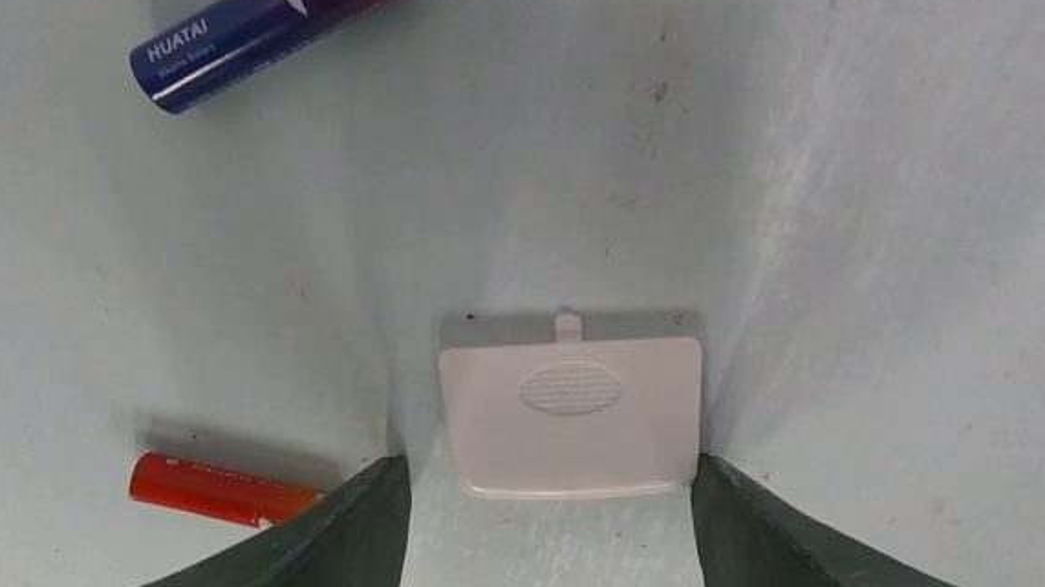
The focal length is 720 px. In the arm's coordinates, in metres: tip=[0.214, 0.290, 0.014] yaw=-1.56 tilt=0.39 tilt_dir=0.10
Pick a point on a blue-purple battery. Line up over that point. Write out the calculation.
Blue-purple battery: at (271, 24)
Spot straight below the gripper: (550, 462)
Gap right in the picture ~ -0.038 m
Gap up in the picture ~ 0.084 m
Picture right, in the arm's axes = (cos(yaw), sin(yaw)) = (cos(-1.56), sin(-1.56)) = (0.011, -1.000)
Picture up, in the arm's axes = (-sin(yaw), cos(yaw)) = (1.000, 0.011)
Move = gap right * picture right + gap up * picture up = -0.038 * (0.011, -1.000) + 0.084 * (1.000, 0.011) = (0.084, 0.039) m
Goal = tip + move = (0.214, 0.290) + (0.084, 0.039) = (0.298, 0.329) m
Length of the move = sqrt(0.084**2 + 0.039**2) = 0.093 m
Already lined up (within 0.02 m)? 0.093 >= 0.02, so no
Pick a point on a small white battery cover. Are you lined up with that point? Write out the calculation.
Small white battery cover: at (570, 412)
Spot straight below the gripper: (550, 462)
Gap right in the picture ~ 0.004 m
Gap up in the picture ~ 0.013 m
Picture right, in the arm's axes = (cos(yaw), sin(yaw)) = (cos(-1.56), sin(-1.56)) = (0.011, -1.000)
Picture up, in the arm's axes = (-sin(yaw), cos(yaw)) = (1.000, 0.011)
Move = gap right * picture right + gap up * picture up = 0.004 * (0.011, -1.000) + 0.013 * (1.000, 0.011) = (0.013, -0.004) m
Goal = tip + move = (0.214, 0.290) + (0.013, -0.004) = (0.227, 0.286) m
Length of the move = sqrt(0.013**2 + (-0.004)**2) = 0.014 m
Lined up (within 0.02 m)? 0.014 < 0.02, so yes
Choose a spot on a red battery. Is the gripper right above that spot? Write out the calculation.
Red battery: at (218, 489)
Spot straight below the gripper: (550, 462)
Gap right in the picture ~ -0.068 m
Gap up in the picture ~ -0.001 m
Picture right, in the arm's axes = (cos(yaw), sin(yaw)) = (cos(-1.56), sin(-1.56)) = (0.011, -1.000)
Picture up, in the arm's axes = (-sin(yaw), cos(yaw)) = (1.000, 0.011)
Move = gap right * picture right + gap up * picture up = -0.068 * (0.011, -1.000) + (-0.001) * (1.000, 0.011) = (-0.002, 0.068) m
Goal = tip + move = (0.214, 0.290) + (-0.002, 0.068) = (0.212, 0.358) m
Length of the move = sqrt((-0.002)**2 + 0.068**2) = 0.068 m
Lined up (within 0.02 m)? 0.068 >= 0.02, so no
